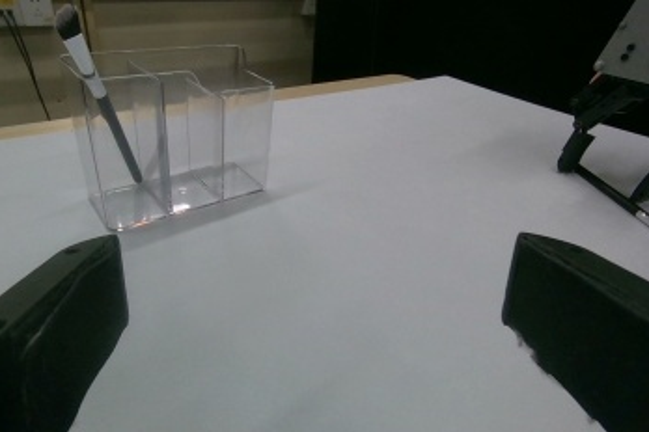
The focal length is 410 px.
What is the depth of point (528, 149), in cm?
44.7
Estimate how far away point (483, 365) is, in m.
0.203
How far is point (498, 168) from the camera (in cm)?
40.3
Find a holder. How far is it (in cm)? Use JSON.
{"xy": [191, 99], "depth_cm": 25.0}
